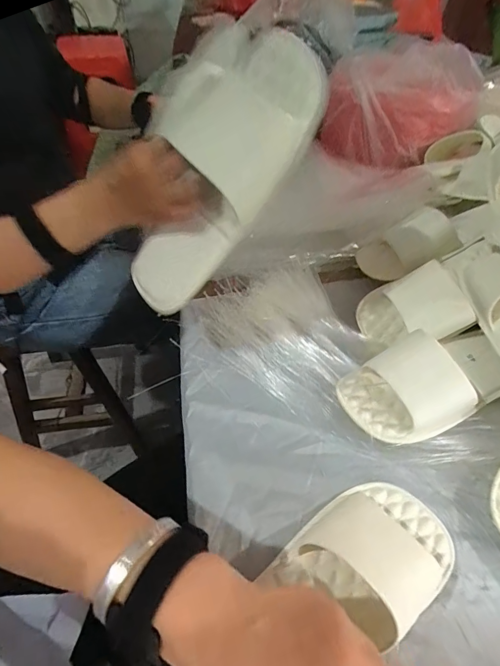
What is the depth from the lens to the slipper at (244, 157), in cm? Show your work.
Opposite edges: (304, 42), (132, 277)
Actual size across the view ≈ 29.1 cm
Apparent size = √((304 - 132)² + (277 - 42)²) = 291 px
Focal length ≈ 380 px
Depth = focal length · actual size / apparent size = 380 · 29.1 / 291 = 38.0 cm
